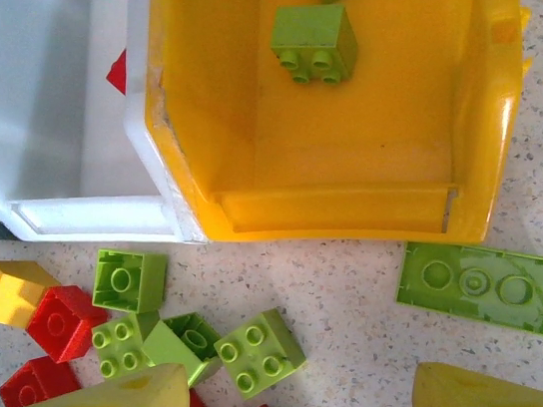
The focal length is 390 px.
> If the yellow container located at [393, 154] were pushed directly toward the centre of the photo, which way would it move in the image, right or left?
left
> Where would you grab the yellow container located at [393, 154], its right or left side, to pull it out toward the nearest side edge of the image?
right
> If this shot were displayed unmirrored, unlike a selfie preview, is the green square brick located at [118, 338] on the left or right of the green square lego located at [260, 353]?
left
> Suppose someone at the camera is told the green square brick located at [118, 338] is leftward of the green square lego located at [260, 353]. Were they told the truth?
yes
